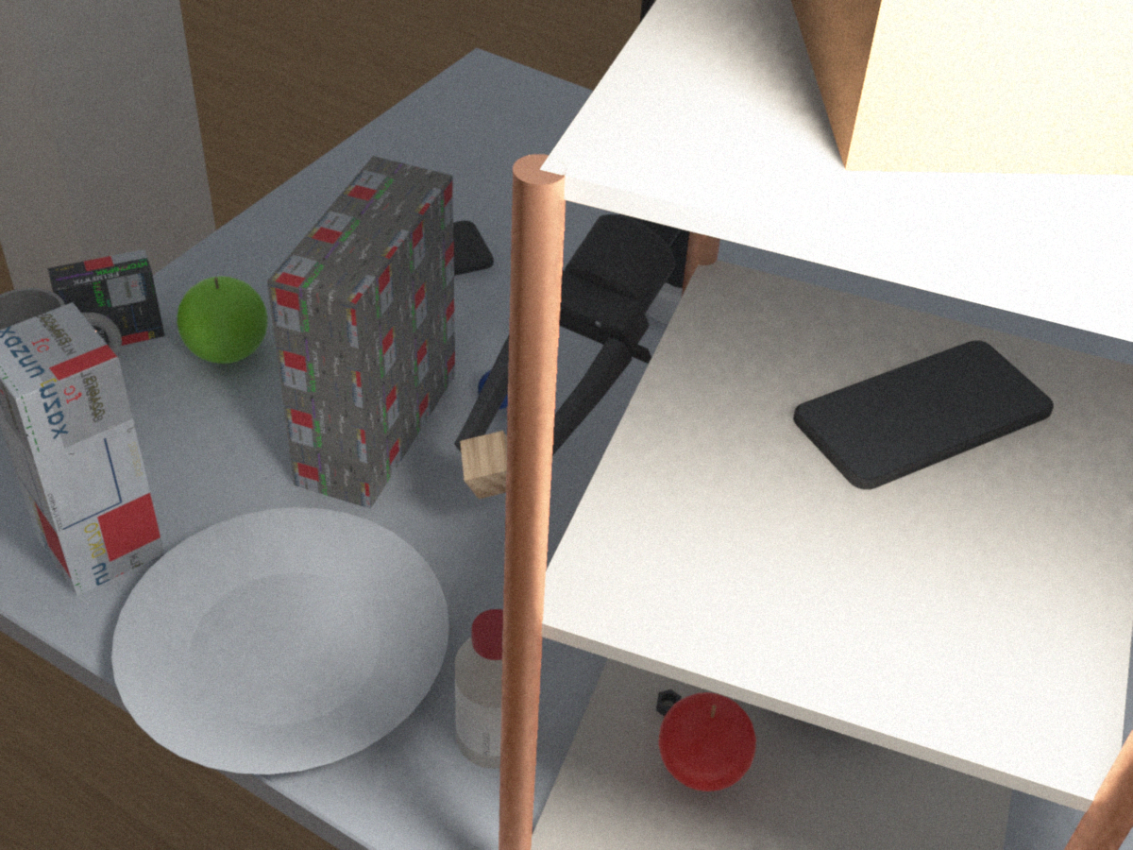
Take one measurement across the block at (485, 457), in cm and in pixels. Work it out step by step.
True size ≈ 4.2 cm
Edge pixels: (483, 435), (489, 496)
Size in the image = √((489 - 483)² + (496 - 435)²) = 61 px
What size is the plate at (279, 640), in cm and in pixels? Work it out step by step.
True size ≈ 22.9 cm
Edge pixels: (113, 661), (448, 619)
Size in the image = √((448 - 113)² + (661 - 619)²) = 338 px
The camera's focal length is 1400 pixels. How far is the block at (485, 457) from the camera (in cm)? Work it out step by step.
Distance from the camera = focal length × true size / size in the image = 1400 × 4.2 / 61 = 96.4 cm
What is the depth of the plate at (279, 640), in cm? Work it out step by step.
Distance from the camera = focal length × true size / size in the image = 1400 × 22.9 / 338 = 94.9 cm
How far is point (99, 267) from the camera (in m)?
1.176
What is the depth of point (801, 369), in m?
0.826
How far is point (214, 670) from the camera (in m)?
0.974
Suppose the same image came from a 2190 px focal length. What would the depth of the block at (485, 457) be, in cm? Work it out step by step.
Distance from the camera = focal length × true size / size in the image = 2190 × 4.2 / 61 = 150.8 cm
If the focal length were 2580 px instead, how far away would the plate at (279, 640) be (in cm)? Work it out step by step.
Distance from the camera = focal length × true size / size in the image = 2580 × 22.9 / 338 = 174.8 cm
